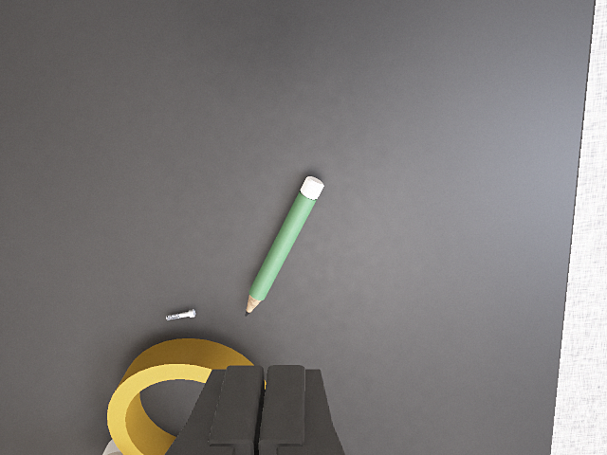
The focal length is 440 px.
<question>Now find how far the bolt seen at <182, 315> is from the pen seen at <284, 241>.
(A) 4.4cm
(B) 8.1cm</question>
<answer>(B)</answer>
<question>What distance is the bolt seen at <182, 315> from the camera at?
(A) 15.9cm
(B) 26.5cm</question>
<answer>(B)</answer>
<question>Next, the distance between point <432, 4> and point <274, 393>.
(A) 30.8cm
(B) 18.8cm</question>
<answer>(B)</answer>
